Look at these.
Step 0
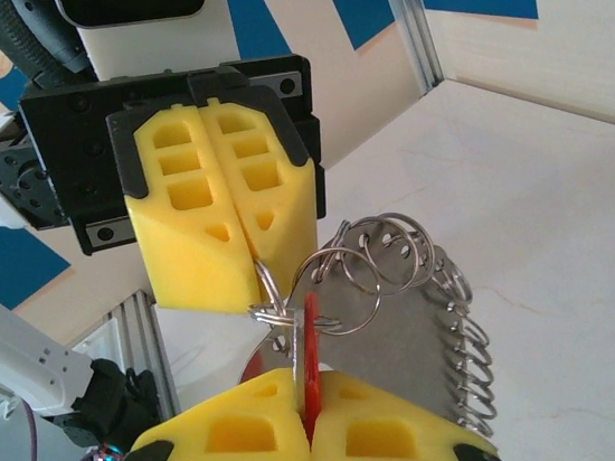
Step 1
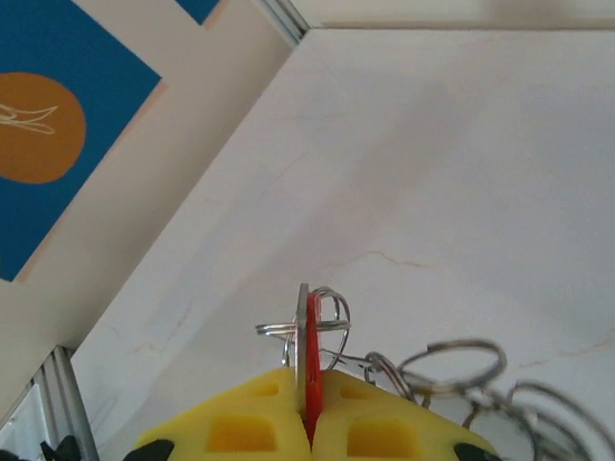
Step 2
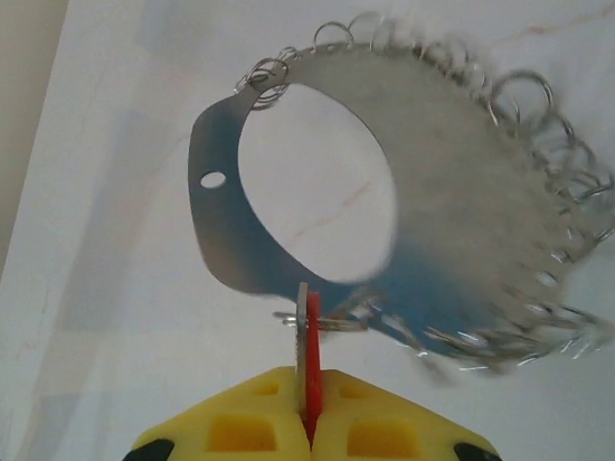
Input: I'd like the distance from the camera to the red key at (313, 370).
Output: The depth is 7.7 centimetres.
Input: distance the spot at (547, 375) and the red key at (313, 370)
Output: About 11.4 centimetres.
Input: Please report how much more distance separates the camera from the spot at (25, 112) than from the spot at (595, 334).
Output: by 52.1 centimetres
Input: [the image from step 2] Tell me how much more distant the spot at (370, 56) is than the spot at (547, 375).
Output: Approximately 7.6 centimetres.
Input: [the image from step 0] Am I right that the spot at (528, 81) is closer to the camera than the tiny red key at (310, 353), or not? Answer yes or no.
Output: No
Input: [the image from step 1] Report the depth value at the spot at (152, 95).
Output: Approximately 73.0 centimetres.
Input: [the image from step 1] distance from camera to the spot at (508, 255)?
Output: Somewhere near 36.9 centimetres.
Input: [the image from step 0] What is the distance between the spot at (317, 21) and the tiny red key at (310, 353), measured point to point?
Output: It's about 78.8 centimetres.
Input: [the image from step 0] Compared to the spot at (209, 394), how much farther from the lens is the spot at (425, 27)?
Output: Around 23.0 centimetres, I think.
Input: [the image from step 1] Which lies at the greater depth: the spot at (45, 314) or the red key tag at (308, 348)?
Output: The spot at (45, 314).
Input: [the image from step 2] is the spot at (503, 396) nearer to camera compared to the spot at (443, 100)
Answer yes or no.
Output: Yes
